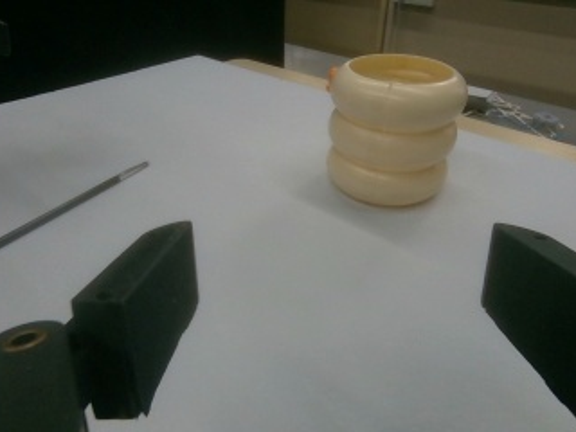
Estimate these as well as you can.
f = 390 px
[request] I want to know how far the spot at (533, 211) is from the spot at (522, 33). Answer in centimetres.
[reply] 140.4
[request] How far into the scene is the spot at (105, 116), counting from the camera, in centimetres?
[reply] 47.0
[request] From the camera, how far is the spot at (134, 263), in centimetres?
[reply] 7.6
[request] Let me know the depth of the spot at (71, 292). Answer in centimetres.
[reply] 25.1
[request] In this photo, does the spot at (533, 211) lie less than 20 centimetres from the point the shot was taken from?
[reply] No.
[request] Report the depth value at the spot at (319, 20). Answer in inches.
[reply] 72.6
